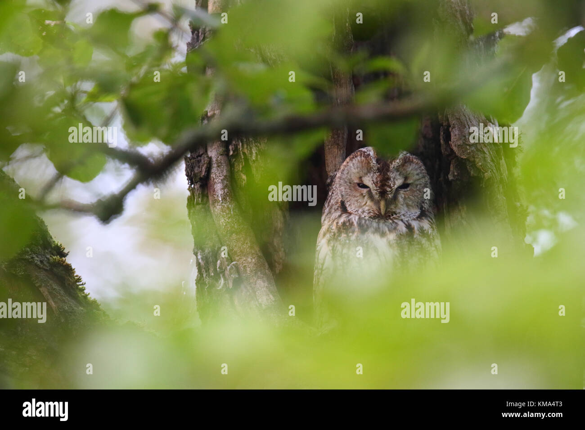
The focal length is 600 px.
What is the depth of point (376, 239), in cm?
84.9
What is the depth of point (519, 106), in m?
0.406
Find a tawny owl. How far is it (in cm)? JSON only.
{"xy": [373, 223], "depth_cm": 86.8}
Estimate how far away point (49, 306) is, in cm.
64.7
